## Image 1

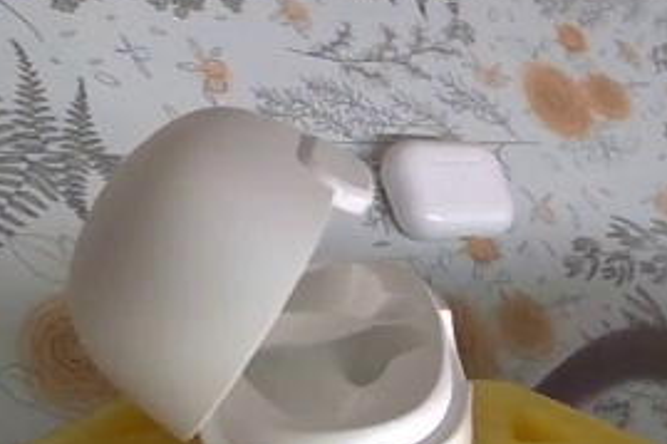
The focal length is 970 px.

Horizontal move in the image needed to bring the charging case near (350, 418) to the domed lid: left.
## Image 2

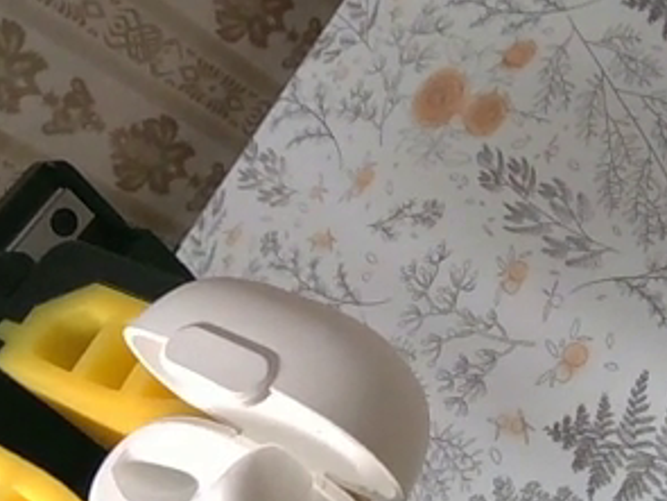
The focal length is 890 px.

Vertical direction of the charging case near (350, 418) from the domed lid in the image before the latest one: down
